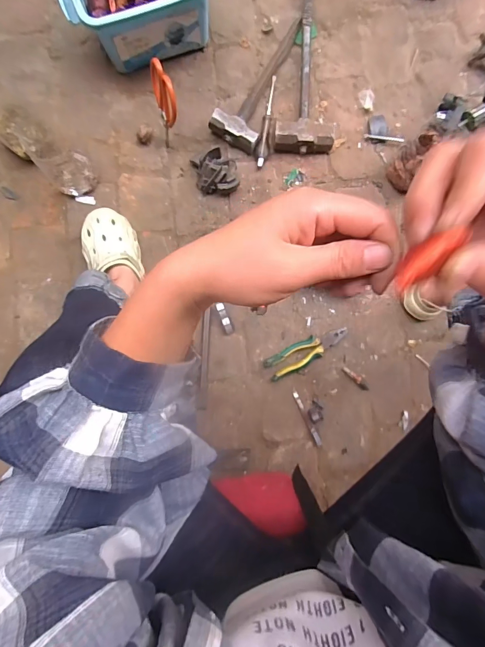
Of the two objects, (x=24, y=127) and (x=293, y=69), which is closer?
(x=24, y=127)

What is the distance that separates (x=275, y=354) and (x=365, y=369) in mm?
200

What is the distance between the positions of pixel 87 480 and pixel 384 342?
0.70 metres

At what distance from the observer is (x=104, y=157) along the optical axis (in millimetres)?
794

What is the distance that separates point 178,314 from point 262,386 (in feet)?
1.90

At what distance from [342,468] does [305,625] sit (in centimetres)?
52.6

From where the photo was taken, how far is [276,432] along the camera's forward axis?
0.78 metres

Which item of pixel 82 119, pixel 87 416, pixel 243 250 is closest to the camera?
pixel 243 250

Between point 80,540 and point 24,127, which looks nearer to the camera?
point 80,540

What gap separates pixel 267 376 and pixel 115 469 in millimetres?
556

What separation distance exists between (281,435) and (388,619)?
0.55m

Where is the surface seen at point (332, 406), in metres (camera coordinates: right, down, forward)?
(0.196, 0.181, 0.794)

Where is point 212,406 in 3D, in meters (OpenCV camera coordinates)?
(-0.064, 0.178, 0.782)

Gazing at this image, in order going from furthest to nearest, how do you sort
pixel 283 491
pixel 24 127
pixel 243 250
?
pixel 24 127 → pixel 283 491 → pixel 243 250

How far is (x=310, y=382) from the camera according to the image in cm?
79.4

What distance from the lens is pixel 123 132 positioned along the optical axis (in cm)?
80.1

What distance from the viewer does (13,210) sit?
0.78 metres

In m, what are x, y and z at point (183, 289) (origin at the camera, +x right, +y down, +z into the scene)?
(-0.036, -0.020, 0.219)

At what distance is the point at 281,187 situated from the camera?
2.658ft

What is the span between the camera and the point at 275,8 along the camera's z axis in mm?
809

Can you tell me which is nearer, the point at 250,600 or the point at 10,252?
the point at 250,600

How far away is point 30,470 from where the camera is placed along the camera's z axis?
0.702 feet

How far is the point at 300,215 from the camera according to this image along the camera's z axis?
198 mm
